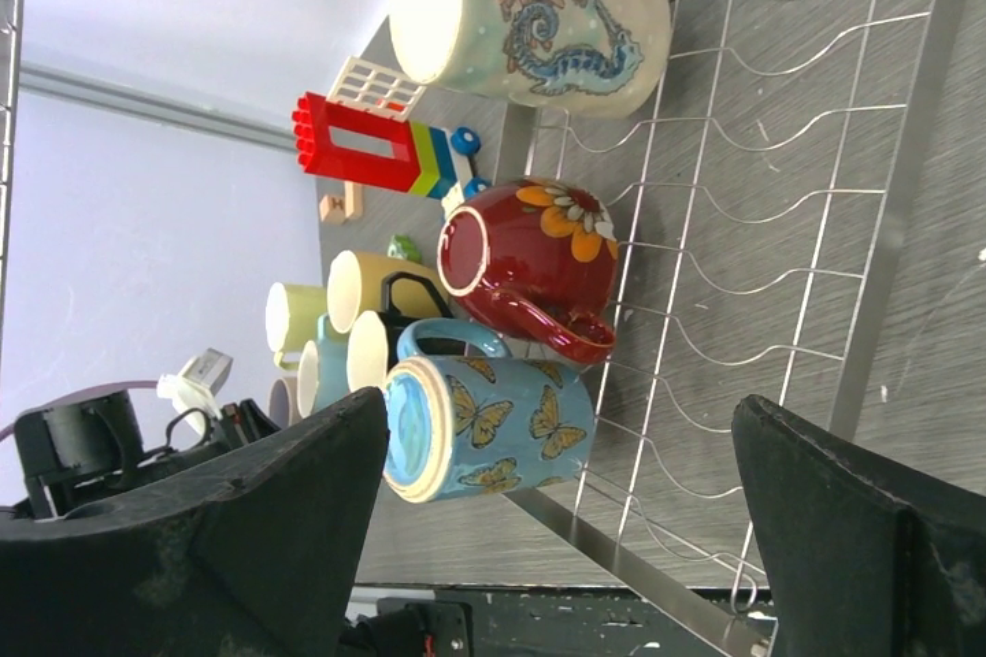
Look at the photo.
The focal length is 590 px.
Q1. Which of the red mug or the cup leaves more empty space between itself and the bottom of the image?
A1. the cup

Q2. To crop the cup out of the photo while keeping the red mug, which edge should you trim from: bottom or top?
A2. top

